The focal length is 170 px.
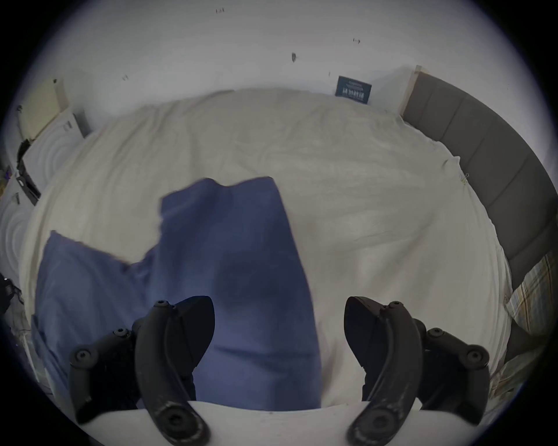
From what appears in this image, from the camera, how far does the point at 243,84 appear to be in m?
0.60

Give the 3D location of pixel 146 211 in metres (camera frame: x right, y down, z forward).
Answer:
(-0.191, -0.016, 0.187)

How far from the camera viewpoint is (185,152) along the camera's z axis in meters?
0.26

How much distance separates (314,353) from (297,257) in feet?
0.31

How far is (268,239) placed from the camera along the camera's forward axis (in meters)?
0.17

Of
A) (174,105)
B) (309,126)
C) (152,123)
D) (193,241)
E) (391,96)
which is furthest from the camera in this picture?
(391,96)

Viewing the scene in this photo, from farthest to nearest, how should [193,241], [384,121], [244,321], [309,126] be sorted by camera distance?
[384,121] > [309,126] > [193,241] > [244,321]

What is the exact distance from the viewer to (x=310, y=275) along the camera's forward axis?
0.16 metres

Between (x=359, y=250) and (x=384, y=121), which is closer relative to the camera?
(x=359, y=250)

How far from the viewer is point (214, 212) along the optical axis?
0.19 meters

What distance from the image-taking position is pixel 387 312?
0.07 metres

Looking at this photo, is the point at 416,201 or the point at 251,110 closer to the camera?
the point at 416,201

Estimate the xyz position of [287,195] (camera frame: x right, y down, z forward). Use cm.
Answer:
(1.1, -3.5, 21.0)

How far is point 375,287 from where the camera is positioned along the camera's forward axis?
0.488ft

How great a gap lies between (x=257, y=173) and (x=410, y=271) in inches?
9.64

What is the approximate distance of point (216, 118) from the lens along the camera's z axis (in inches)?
13.90

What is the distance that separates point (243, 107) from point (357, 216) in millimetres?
443

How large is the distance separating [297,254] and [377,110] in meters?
0.73

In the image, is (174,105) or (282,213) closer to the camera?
(282,213)

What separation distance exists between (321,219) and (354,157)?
16.4cm

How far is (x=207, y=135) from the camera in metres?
0.30

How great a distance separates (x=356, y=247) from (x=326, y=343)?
106 mm

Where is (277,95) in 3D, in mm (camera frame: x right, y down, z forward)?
(-4, -485, 504)
